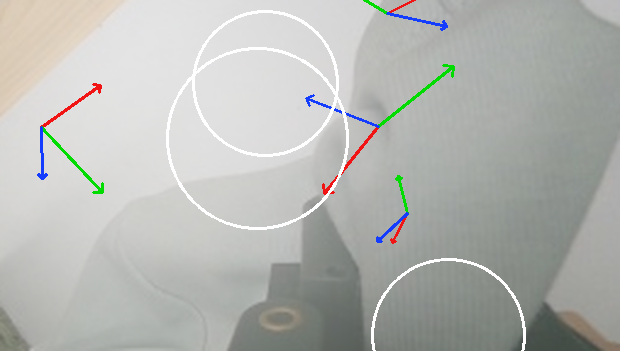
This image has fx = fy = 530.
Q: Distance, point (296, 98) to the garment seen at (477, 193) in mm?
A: 288 millimeters
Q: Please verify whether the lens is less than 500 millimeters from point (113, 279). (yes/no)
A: yes
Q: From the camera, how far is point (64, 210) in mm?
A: 359 millimeters
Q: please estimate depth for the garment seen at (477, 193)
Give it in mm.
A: 66 millimeters
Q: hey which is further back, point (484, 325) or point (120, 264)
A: point (120, 264)
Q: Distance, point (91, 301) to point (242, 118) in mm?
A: 148 millimeters
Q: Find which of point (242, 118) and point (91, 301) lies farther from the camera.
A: point (242, 118)
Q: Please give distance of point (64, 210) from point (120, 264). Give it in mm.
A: 121 millimeters
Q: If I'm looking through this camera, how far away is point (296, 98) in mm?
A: 348 millimeters
